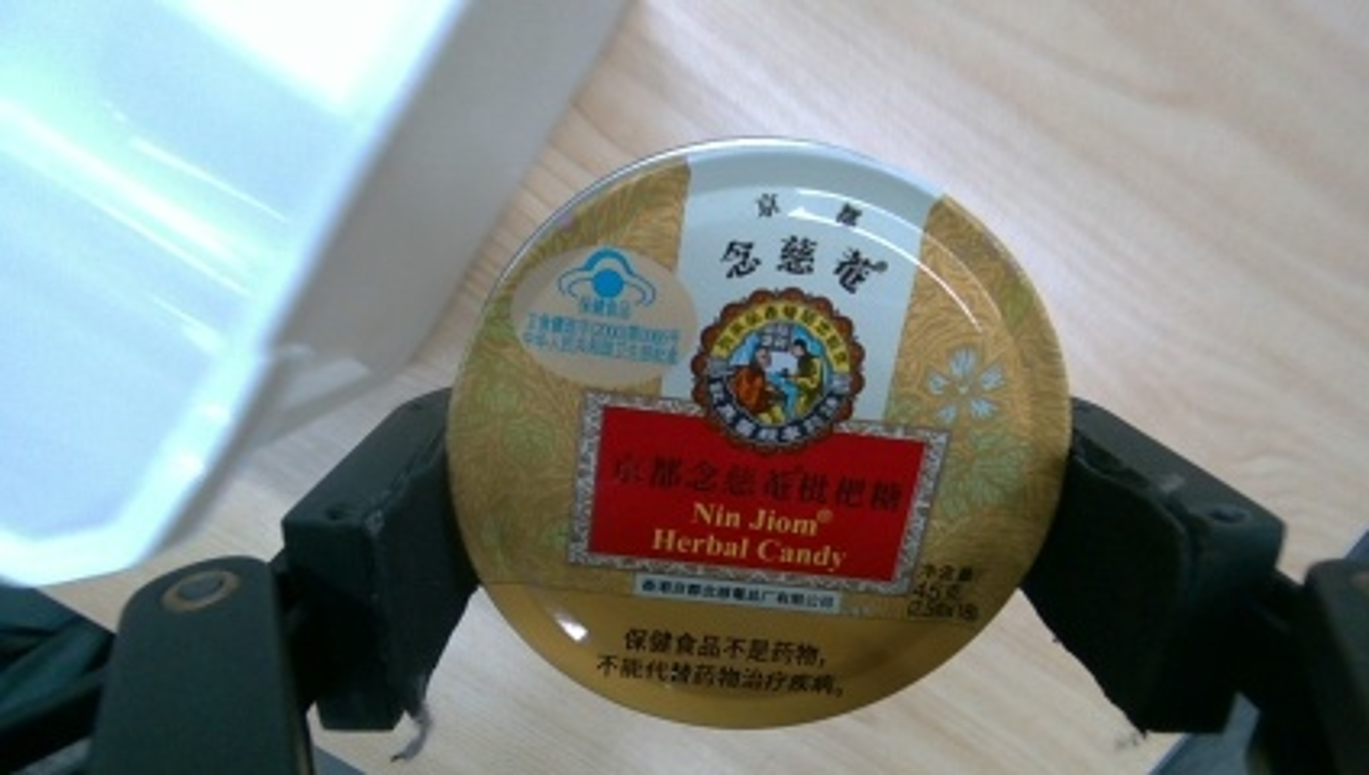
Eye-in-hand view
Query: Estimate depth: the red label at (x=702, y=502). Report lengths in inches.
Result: 3.1
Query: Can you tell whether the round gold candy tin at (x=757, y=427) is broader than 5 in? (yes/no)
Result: no
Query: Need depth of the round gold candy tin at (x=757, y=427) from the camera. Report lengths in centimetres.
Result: 7.5
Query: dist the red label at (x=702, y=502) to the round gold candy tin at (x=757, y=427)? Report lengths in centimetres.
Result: 1.0
